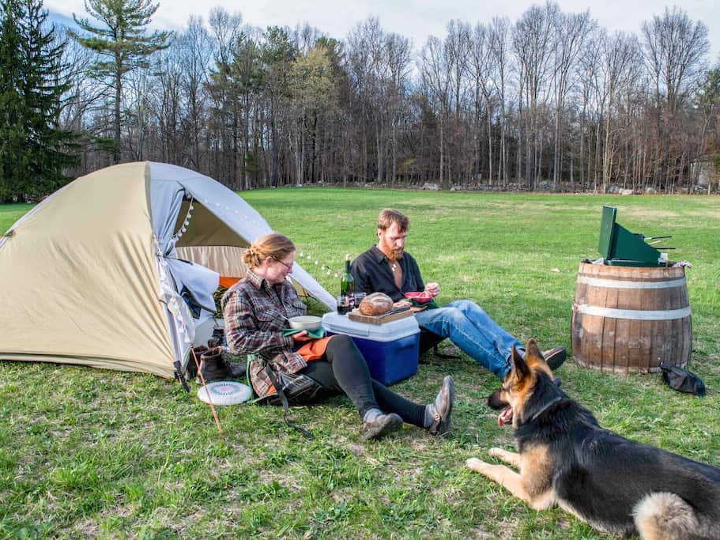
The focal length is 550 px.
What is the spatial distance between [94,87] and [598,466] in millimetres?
38208

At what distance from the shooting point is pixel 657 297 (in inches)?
174

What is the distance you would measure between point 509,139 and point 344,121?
564 inches

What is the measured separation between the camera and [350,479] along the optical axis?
10.0 ft

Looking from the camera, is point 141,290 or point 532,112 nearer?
point 141,290

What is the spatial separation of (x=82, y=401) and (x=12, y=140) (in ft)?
92.9

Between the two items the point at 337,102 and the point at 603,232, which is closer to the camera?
the point at 603,232

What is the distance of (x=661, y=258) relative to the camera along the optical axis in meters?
4.58

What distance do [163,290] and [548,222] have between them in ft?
56.6

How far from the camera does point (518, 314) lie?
6939 millimetres

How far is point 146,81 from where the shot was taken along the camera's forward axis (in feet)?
120

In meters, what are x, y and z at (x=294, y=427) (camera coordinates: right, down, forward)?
(-0.43, 1.03, 3.60)

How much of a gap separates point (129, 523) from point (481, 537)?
1678 mm

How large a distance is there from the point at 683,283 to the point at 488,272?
204 inches

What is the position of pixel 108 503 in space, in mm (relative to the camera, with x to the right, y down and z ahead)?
(-1276, 1183, 2783)

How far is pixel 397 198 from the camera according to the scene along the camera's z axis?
103 feet

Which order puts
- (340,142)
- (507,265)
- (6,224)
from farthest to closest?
(340,142)
(6,224)
(507,265)

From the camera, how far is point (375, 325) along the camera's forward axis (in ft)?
13.7

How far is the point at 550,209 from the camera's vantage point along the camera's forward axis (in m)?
25.6

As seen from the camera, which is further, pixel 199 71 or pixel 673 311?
pixel 199 71

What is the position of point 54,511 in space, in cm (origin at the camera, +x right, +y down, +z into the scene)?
(-151, 119, 271)

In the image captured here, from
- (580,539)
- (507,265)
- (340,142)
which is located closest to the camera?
(580,539)

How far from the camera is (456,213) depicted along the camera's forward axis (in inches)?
890
